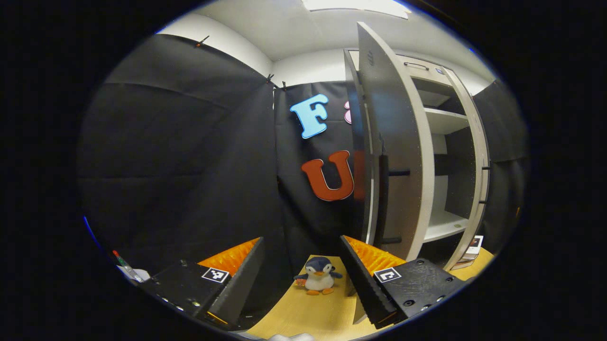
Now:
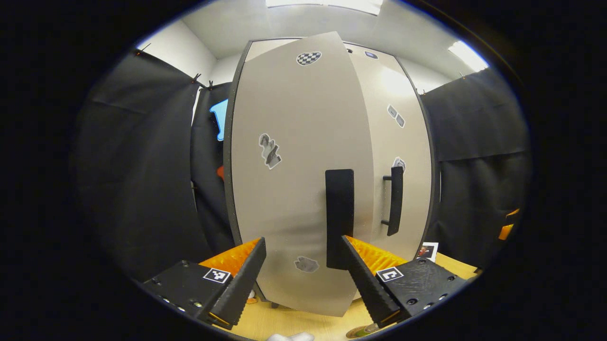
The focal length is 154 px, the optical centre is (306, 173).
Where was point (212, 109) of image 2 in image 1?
[292, 108]
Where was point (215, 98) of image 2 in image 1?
[293, 99]
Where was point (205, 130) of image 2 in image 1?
[286, 128]
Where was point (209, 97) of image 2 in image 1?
[286, 97]
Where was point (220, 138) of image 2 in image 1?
[305, 136]
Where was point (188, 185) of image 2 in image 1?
[274, 179]
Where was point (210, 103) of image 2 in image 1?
[288, 102]
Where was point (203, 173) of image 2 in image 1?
[288, 168]
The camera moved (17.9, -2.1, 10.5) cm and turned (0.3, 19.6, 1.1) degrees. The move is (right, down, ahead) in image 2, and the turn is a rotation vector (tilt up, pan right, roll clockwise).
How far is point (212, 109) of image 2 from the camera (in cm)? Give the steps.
Match in image 1: (292, 108)
Lens distortion: too large to triangulate
Depth ≈ 75.4 cm
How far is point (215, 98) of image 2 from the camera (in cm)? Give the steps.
Match in image 1: (293, 99)
Lens distortion: too large to triangulate
Depth ≈ 76.0 cm
